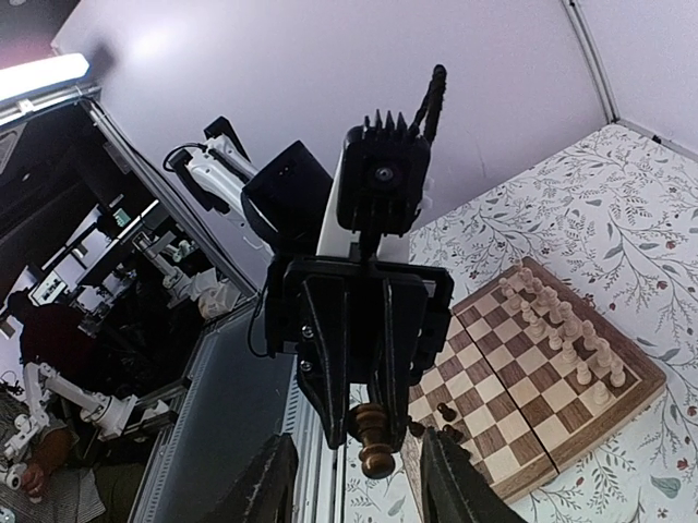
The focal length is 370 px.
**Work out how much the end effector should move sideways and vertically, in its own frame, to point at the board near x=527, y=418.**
7.2 in right, then 8.1 in down

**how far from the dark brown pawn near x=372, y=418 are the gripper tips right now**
1.3 in

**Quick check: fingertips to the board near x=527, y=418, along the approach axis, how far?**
6.6 in

